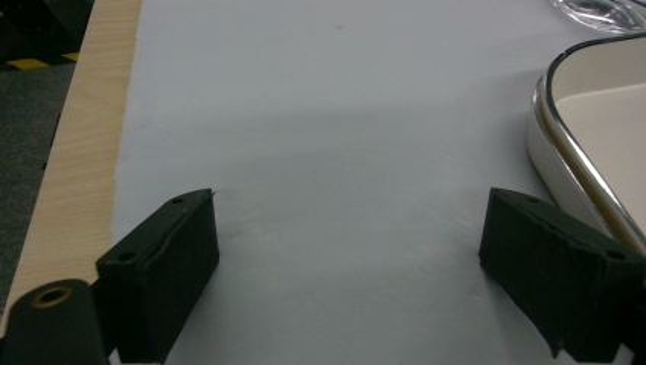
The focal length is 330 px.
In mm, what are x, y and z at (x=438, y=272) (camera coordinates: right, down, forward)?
(35, 28, 99)

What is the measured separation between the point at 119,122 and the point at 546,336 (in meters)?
0.17

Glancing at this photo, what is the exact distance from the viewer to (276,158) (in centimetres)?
11.9

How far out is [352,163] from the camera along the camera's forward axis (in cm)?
11.8

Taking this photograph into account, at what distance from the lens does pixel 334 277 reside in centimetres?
9.9

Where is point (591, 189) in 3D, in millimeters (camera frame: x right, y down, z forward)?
(70, 2, 85)

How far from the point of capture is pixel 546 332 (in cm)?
6.8

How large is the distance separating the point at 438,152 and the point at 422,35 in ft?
0.21

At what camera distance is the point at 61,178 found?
0.14 m

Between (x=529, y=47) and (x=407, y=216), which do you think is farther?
(x=529, y=47)

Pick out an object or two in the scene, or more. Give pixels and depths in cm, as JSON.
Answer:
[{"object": "metal tray", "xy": [562, 143], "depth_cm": 9.2}]

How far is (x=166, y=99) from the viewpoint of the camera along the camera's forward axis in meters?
0.13

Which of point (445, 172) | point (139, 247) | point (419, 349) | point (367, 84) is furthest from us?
point (367, 84)

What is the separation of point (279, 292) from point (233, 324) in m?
0.01

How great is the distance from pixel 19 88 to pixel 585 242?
1.47 metres

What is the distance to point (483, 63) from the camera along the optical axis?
0.14 meters

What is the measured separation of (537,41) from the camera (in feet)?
0.49

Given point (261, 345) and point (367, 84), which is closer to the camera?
point (261, 345)
